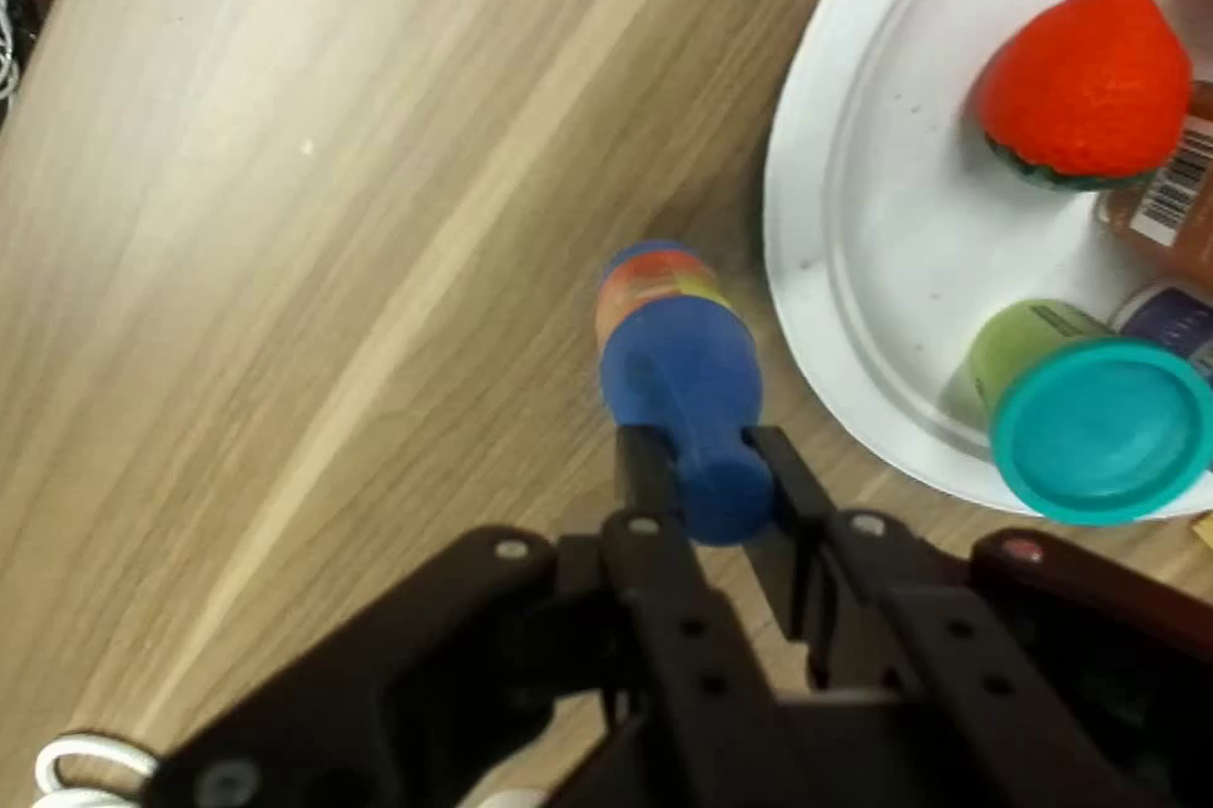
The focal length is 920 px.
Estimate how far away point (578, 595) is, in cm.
11.9
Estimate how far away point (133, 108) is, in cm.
25.5
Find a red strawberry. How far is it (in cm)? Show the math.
Pixel: (1088, 82)
Endpoints: (1036, 15), (1141, 183)
Size in the image = √((1141 - 1036)² + (183 - 15)²) = 198 px
Real size ≈ 4.7 cm
Distance = focal length · real size / size in the image = 920 · 4.7 / 198 = 21.8 cm
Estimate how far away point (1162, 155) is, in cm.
21.3
